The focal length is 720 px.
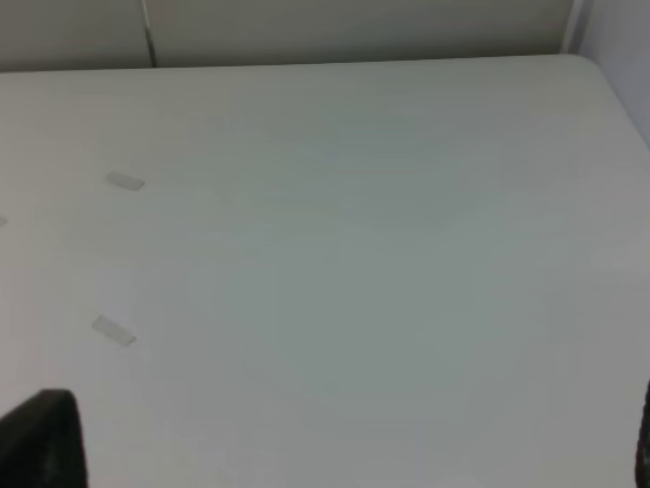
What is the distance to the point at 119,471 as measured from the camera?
39.8cm

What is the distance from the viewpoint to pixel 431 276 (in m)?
0.50

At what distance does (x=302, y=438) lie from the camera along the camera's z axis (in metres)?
0.41

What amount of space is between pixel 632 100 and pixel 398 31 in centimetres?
23.2

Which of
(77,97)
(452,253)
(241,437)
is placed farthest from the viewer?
(77,97)

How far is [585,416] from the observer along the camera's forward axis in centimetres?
42.5

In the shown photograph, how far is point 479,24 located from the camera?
72.9 cm

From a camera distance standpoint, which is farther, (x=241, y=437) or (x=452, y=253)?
(x=452, y=253)

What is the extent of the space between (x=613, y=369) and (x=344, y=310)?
0.17 metres

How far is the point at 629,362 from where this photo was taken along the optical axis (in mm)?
453

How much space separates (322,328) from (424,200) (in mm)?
151

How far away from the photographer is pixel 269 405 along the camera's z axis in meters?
0.43

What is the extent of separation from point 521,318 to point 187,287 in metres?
0.22

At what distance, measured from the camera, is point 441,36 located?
73.5cm

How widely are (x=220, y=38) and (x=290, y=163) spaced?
0.650ft

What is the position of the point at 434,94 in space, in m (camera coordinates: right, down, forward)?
(0.101, -0.138, 0.667)

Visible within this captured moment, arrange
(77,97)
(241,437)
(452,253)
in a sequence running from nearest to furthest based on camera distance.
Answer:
(241,437) < (452,253) < (77,97)

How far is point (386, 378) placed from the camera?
0.44 m

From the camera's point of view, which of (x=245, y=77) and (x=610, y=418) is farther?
(x=245, y=77)

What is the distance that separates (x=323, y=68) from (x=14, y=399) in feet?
1.35

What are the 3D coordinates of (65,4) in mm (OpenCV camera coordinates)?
(-237, -220, 678)

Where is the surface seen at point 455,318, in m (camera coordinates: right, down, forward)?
(0.087, 0.050, 0.477)

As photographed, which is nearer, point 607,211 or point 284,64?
point 607,211
